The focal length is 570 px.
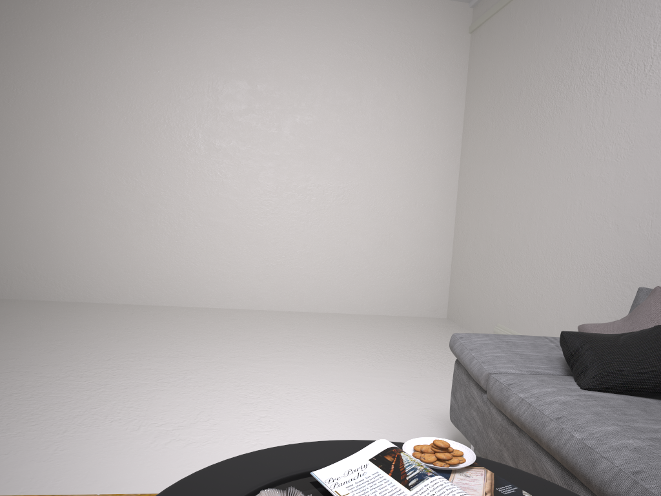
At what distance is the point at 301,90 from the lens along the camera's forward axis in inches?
218

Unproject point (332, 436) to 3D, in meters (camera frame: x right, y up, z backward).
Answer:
(-0.09, -0.84, -2.57)

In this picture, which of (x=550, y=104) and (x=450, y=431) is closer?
(x=450, y=431)

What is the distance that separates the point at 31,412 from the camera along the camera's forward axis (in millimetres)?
2590

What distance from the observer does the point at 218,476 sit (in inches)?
45.3

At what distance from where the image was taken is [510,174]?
469cm

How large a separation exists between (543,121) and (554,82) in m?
0.29

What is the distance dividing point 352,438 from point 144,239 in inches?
140

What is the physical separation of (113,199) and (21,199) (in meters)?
0.79

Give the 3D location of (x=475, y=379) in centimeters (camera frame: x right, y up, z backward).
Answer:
(48, -51, -223)

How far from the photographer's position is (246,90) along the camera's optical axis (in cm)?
546

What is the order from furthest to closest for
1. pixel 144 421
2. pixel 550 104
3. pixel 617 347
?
pixel 550 104 → pixel 144 421 → pixel 617 347

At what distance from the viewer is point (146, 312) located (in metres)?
5.06

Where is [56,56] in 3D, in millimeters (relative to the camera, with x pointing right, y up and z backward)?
(-2674, 1729, -5150)

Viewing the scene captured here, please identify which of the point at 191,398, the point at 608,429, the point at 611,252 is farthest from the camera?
the point at 611,252

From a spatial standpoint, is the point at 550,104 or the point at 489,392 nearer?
the point at 489,392

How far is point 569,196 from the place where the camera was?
3797 mm

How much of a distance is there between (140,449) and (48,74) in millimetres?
4163

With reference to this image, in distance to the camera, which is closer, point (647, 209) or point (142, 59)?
point (647, 209)

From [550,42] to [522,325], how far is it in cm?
210

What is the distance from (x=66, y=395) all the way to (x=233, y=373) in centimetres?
92

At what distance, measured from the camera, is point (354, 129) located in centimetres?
566

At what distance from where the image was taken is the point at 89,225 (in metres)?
5.30
